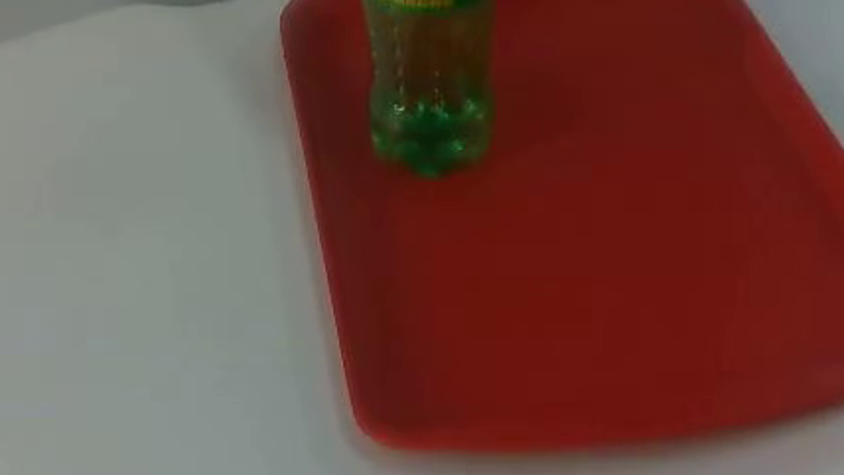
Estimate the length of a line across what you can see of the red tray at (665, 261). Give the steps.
Physical size ≈ 25.7 cm
Edge pixels: (321, 234), (832, 137)
Size in pixels = √((832 − 321)² + (234 − 137)²) = 520 px
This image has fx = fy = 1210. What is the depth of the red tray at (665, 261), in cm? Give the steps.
Depth = focal length × physical size ÷ size in pixels = 1210 × 25.7 ÷ 520 = 59.8 cm
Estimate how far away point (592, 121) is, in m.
0.64
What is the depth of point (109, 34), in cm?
73.0
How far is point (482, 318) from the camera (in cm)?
54.9
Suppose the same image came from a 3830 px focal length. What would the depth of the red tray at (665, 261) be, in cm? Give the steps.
Depth = focal length × physical size ÷ size in pixels = 3830 × 25.7 ÷ 520 = 189.3 cm
